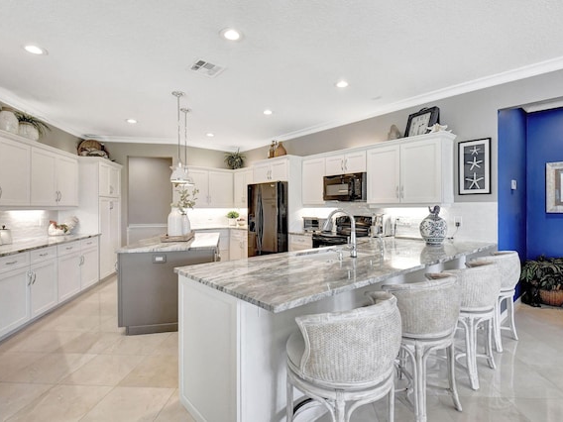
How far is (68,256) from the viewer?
4.23m

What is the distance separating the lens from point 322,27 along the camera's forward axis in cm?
235

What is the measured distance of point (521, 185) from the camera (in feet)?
13.1

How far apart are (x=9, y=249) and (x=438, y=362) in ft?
14.4

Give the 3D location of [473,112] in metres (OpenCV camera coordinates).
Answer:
(2.23, -1.14, 3.45)

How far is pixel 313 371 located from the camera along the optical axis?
131cm

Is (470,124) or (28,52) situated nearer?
(28,52)

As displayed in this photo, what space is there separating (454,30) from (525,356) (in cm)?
286

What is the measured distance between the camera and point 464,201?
3532 mm

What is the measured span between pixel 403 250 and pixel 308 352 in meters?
1.83

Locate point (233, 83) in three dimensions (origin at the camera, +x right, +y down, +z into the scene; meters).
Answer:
(-0.54, -1.45, 3.44)

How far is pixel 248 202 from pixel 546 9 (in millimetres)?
4682

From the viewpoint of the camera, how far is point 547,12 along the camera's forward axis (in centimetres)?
215

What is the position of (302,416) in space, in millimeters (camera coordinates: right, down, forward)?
(127, 1214, 1776)

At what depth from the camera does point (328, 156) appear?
4.84 meters

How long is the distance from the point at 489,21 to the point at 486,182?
1726 millimetres

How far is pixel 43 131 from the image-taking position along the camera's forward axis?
14.8 feet

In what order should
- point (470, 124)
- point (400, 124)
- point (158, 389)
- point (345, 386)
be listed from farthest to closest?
1. point (400, 124)
2. point (470, 124)
3. point (158, 389)
4. point (345, 386)

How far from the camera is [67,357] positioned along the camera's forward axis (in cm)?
275

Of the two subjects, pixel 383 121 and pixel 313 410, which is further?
pixel 383 121

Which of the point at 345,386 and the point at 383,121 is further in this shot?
the point at 383,121

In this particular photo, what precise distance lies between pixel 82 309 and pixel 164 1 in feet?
12.5

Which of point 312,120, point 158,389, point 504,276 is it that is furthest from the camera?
point 312,120
